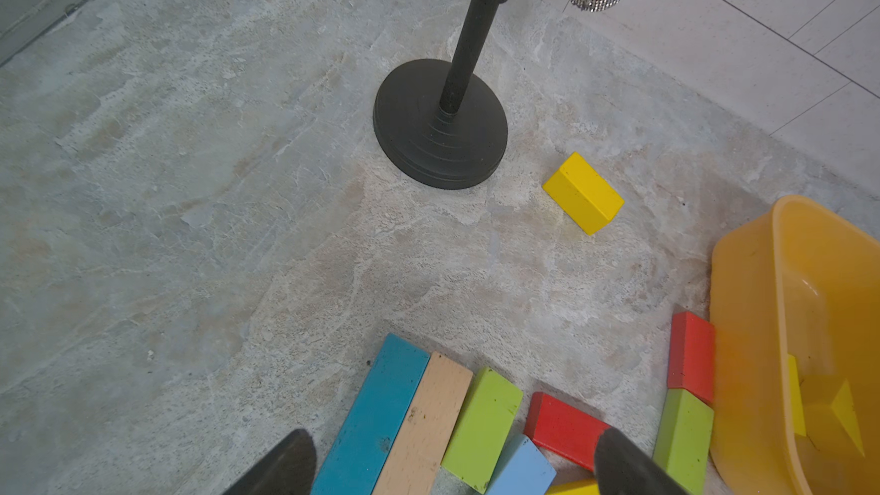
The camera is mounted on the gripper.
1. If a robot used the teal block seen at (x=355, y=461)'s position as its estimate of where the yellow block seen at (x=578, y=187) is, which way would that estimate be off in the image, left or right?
left
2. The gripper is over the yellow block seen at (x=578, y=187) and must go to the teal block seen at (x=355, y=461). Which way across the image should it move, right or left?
left
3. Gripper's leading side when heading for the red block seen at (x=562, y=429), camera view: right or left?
right
